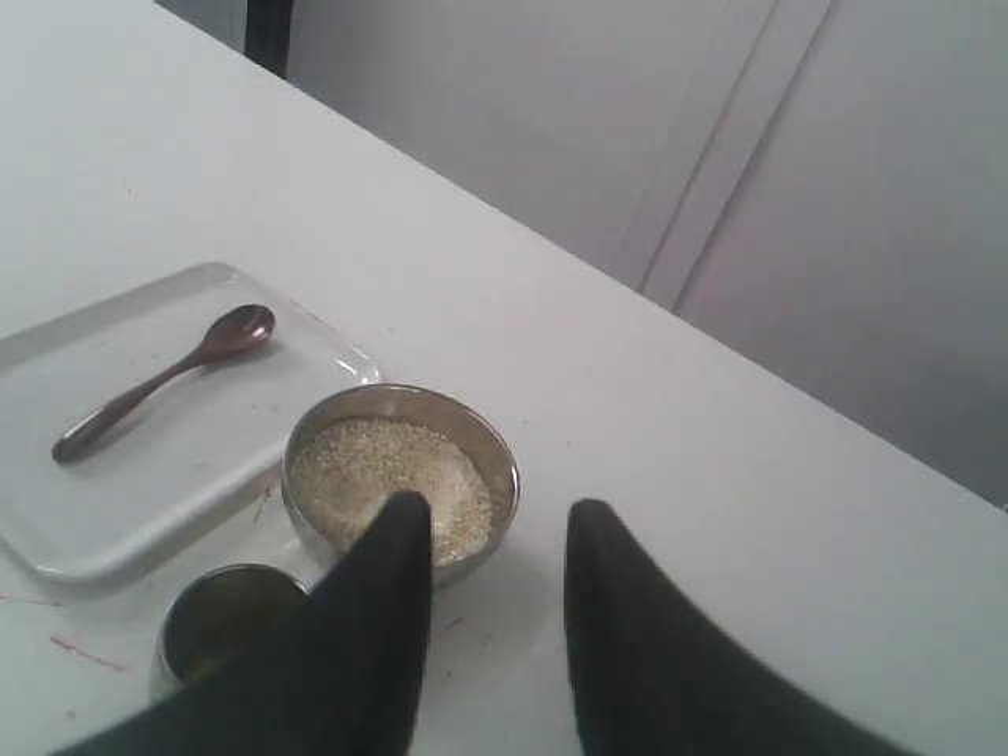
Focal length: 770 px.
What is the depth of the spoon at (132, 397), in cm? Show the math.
Real span ≈ 17.7 cm
Endpoints: (54, 445), (272, 312)
Span in pixels = √((272 − 54)² + (445 − 312)²) = 255 px
Distance from the camera = focal length × real span ÷ span in pixels = 770 × 17.7 ÷ 255 = 53.4 cm
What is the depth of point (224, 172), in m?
0.77
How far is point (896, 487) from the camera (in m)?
0.66
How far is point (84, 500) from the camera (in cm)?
45.3
